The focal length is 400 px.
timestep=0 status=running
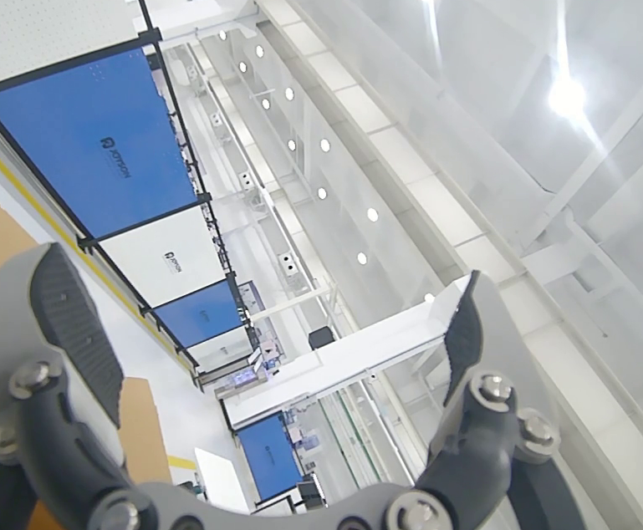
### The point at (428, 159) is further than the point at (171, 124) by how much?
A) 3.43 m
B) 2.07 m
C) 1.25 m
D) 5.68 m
A) 3.43 m

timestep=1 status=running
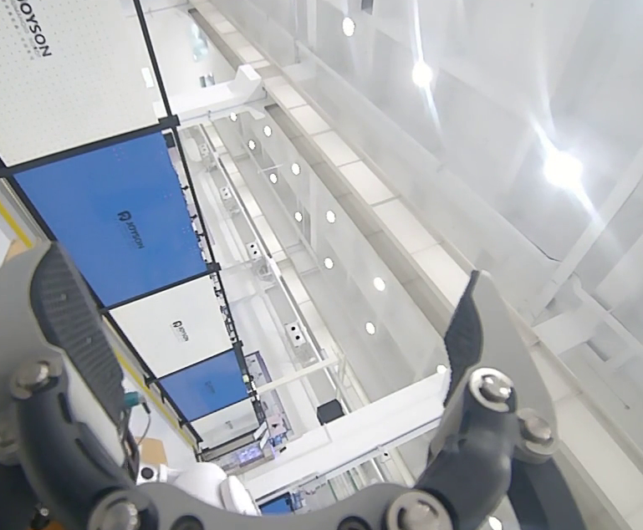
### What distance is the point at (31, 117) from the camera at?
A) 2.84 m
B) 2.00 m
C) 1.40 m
B) 2.00 m

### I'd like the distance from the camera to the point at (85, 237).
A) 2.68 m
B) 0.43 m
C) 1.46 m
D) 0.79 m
A) 2.68 m

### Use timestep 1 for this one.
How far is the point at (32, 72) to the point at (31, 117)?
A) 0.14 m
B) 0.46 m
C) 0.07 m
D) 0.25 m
D) 0.25 m

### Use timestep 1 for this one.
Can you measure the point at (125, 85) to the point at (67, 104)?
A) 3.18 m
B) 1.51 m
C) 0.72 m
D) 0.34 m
D) 0.34 m

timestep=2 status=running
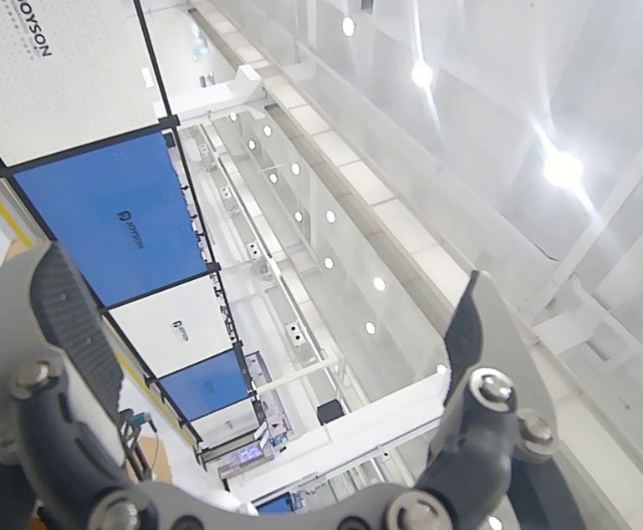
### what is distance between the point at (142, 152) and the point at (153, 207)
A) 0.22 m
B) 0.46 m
B) 0.46 m

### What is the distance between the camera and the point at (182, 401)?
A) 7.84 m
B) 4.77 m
B) 4.77 m

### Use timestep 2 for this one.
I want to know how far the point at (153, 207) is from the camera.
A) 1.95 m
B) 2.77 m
B) 2.77 m

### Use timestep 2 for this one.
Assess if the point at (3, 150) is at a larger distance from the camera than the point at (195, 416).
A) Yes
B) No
B) No

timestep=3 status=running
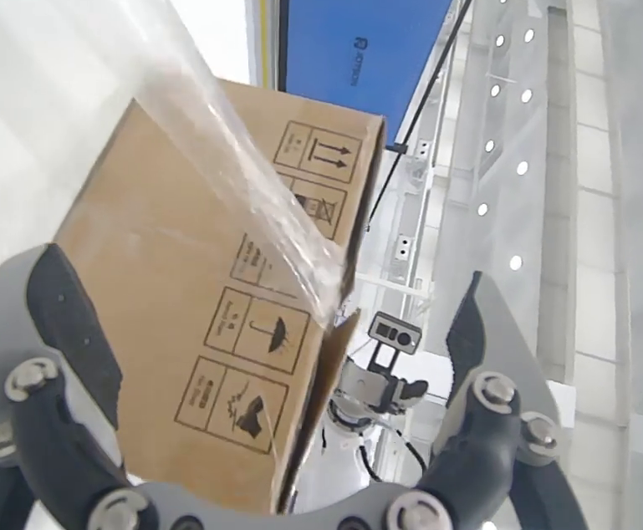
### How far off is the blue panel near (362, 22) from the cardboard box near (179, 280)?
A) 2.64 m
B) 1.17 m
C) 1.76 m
A) 2.64 m

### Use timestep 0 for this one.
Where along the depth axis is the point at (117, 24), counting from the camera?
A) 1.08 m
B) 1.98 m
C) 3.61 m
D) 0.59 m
B) 1.98 m

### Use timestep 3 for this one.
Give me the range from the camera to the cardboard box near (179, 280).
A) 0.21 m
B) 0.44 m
A) 0.21 m

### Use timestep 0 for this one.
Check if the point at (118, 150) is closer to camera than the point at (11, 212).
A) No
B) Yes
A) No

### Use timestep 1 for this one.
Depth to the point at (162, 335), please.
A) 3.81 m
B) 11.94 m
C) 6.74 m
A) 3.81 m

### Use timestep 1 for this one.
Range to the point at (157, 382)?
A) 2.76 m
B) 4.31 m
B) 4.31 m

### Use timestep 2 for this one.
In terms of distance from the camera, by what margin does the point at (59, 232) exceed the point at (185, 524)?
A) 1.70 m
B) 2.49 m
B) 2.49 m

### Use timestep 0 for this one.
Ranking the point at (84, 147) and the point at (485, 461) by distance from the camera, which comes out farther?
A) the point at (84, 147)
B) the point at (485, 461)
A) the point at (84, 147)

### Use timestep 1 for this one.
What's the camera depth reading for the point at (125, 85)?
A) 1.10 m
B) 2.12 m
B) 2.12 m

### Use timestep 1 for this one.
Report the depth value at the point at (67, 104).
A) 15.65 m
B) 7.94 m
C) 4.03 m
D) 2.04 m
D) 2.04 m

